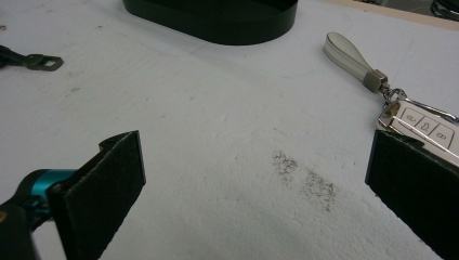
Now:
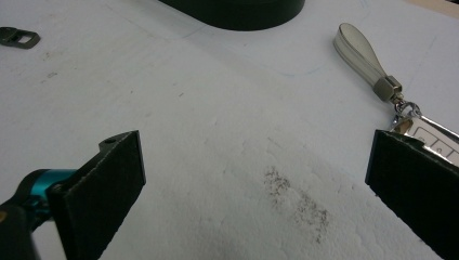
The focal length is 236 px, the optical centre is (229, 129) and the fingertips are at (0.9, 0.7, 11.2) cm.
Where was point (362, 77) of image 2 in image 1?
[351, 74]
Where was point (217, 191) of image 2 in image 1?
[230, 174]
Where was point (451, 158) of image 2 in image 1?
[438, 130]
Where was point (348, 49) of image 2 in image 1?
[336, 52]
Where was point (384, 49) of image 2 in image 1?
[369, 52]
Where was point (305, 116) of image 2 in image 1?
[305, 108]
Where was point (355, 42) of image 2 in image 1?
[342, 46]
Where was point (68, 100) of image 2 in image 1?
[91, 108]
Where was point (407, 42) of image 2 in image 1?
[388, 45]
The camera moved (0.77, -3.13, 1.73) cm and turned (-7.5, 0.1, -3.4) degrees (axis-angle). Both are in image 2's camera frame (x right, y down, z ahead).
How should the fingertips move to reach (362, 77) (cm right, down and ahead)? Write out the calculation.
Match in image 1: (351, 74)
Lens distortion: small
Corrected for the turn = (351, 74) rotated by (7.5, -0.1, 3.4) degrees = (359, 48)
Parallax in y = 48 - 77 = -29 px
Pixels from centre = 48 - 129 = -81 px
Depth = (focal length × move down - pixels from centre × move ahead) / parallax = (236 × (-3.13) - (-81) × 1.73) / (-29) = (-738.68 - (-140.13)) / (-29) = -598.55 / (-29) = 20.6 cm
Right of the camera = (x - centre x) × depth / focal length = (362 - 229) × 20.6 / 236 = 11.6 cm
Down from the camera = (y - centre y) × depth / focal length = (77 - 129) × 20.6 / 236 = -4.5 cm
Offset = (right, down, depth) - fingertips = (11.6, -4.5, 20.6) - (0.9, 0.7, 11.2) = (10.7, -5.2, 9.4) cm
If I closed now, would that point be between the fingertips? no
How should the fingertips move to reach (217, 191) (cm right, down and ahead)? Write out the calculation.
Match in image 1: (230, 174)
Lens distortion: small
Corrected for the turn = (230, 174) rotated by (7.5, -0.1, 3.4) degrees = (228, 143)
Parallax in y = 143 - 191 = -48 px
Pixels from centre = 143 - 129 = 14 px
Depth = (focal length × move down - pixels from centre × move ahead) / parallax = (236 × (-3.13) - 14 × 1.73) / (-48) = (-738.68 - 24.22) / (-48) = -762.9 / (-48) = 15.9 cm
Right of the camera = (x - centre x) × depth / focal length = (217 - 229) × 15.9 / 236 = -0.8 cm
Down from the camera = (y - centre y) × depth / focal length = (191 - 129) × 15.9 / 236 = 4.2 cm
Offset = (right, down, depth) - fingertips = (-0.8, 4.2, 15.9) - (0.9, 0.7, 11.2) = (-1.7, 3.5, 4.7) cm
If I closed now, would that point be between the fingertips? no
